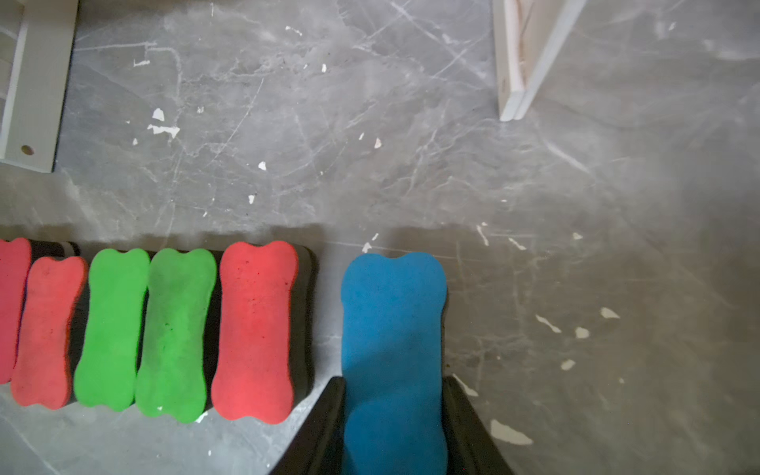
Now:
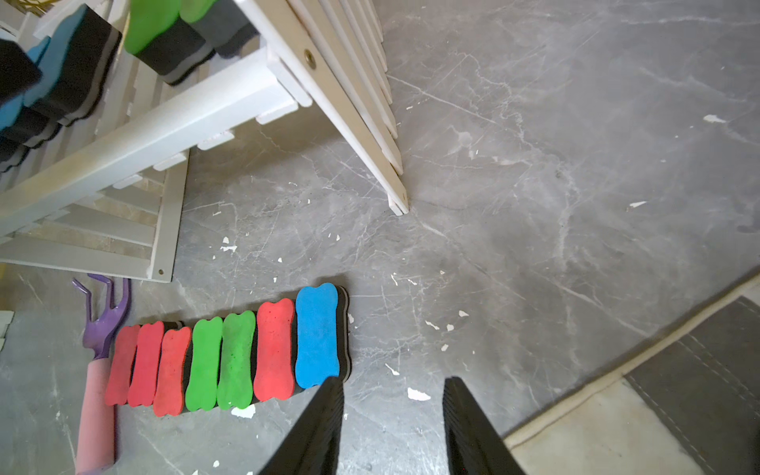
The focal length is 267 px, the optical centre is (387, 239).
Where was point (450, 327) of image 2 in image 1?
[583, 332]
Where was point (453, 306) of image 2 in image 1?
[592, 298]
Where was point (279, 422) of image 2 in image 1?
[251, 436]
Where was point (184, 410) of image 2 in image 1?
[72, 402]
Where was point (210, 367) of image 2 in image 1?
[123, 338]
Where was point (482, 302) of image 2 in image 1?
[649, 300]
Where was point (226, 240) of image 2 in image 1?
[159, 115]
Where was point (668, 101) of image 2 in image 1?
out of view
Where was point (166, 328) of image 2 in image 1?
[37, 253]
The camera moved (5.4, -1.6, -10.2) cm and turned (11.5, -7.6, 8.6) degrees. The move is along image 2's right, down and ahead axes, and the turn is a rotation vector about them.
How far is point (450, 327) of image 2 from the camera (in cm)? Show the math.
Same point in image 1: (583, 332)
Lens distortion: small
With the camera's turn undone = (583, 332) rotated by (-11.5, 7.6, -8.6) degrees = (686, 373)
Disparity in x = 686 − 450 = 236 px
Pixels from centre = 686 − 387 = 299 px
Depth = (focal length × move right − pixels from centre × move ahead) / disparity = (267 × 5.4 − 299 × (-10.2)) / 236 = (1441.8 − (-3049.8)) / 236 = 4491.6 / 236 = 19.0 cm
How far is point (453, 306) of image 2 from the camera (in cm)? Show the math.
Same point in image 1: (592, 298)
Lens distortion: small
With the camera's turn undone = (592, 298) rotated by (-11.5, 7.6, -8.6) degrees = (683, 328)
Disparity in x = 683 − 453 = 230 px
Pixels from centre = 683 − 387 = 296 px
Depth = (focal length × move right − pixels from centre × move ahead) / disparity = (267 × 5.4 − 296 × (-10.2)) / 230 = (1441.8 − (-3019.2)) / 230 = 4461 / 230 = 19.4 cm
